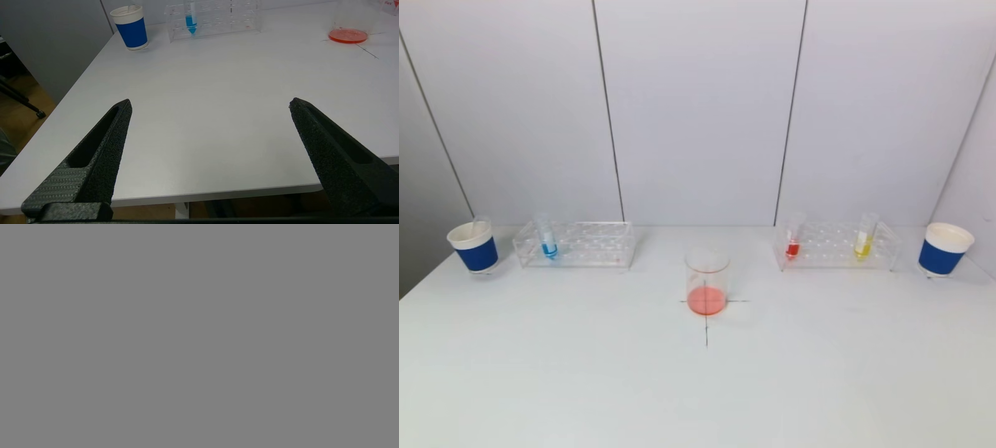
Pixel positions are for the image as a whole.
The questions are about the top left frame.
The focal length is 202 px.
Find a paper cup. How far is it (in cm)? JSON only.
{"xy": [130, 26], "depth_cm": 47.1}
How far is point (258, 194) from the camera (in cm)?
21.6
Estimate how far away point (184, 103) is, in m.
0.333
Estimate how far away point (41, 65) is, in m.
0.856
